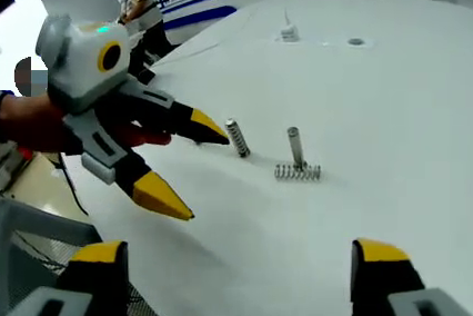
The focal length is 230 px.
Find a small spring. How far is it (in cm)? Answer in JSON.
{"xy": [309, 173], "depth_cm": 25.8}
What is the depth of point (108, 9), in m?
3.54
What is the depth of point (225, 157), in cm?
32.4
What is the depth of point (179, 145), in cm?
38.2
